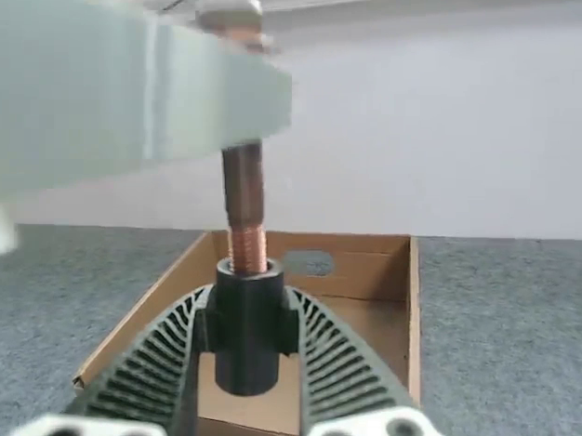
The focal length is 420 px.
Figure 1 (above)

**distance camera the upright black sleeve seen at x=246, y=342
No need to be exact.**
About 4 in.

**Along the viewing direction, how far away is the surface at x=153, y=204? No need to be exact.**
About 22 in.

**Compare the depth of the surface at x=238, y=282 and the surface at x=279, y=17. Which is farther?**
The surface at x=279, y=17.

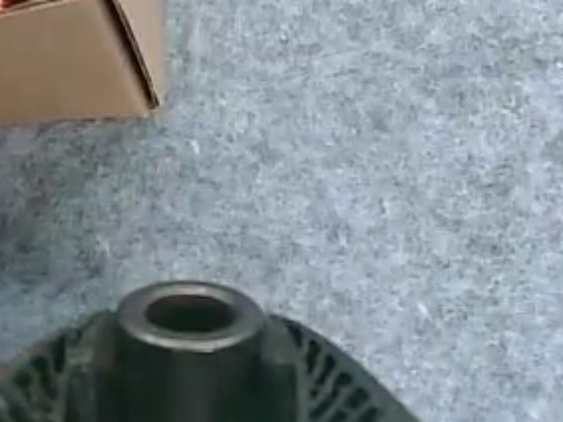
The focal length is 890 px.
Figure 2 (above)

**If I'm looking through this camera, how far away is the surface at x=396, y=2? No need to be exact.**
About 8 in.

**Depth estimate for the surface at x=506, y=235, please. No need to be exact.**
About 8 in.

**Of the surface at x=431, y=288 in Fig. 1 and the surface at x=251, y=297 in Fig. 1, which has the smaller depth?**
The surface at x=251, y=297 in Fig. 1.

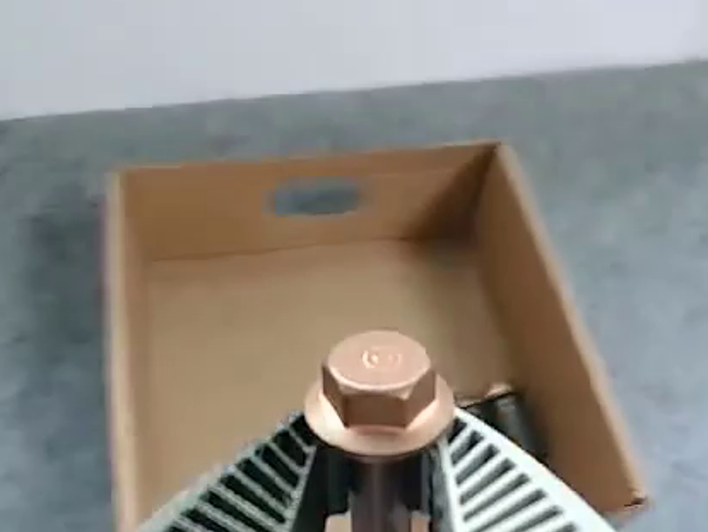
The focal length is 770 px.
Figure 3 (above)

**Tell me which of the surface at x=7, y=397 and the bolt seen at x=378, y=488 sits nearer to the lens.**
The bolt seen at x=378, y=488.

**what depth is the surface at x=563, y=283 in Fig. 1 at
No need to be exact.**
About 15 in.

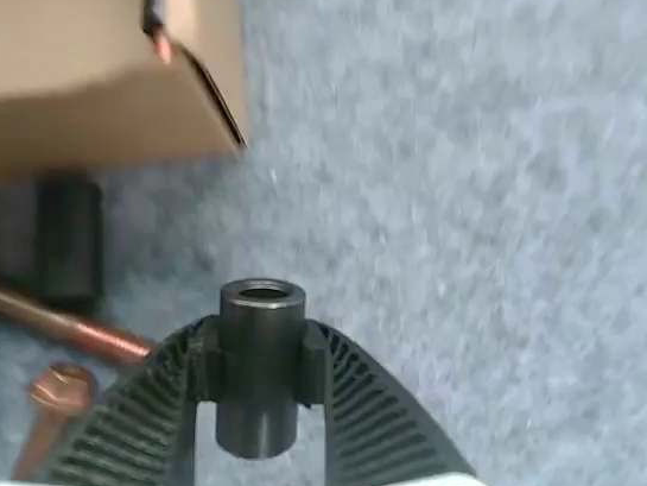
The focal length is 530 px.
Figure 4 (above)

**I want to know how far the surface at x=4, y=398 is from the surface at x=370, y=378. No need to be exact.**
About 5 in.

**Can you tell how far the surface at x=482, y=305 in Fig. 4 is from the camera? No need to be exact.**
About 6 in.

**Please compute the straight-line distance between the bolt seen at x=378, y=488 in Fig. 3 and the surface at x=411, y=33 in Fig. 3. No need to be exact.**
About 16 in.

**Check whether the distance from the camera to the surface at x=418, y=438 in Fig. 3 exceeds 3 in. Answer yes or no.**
Yes.

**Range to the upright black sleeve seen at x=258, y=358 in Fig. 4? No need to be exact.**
About 4 in.

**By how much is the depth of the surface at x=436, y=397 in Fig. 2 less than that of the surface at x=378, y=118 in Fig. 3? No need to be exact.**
12 in.

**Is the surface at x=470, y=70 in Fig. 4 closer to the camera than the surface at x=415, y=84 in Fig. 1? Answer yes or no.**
Yes.

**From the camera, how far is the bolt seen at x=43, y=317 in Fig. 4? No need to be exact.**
About 6 in.

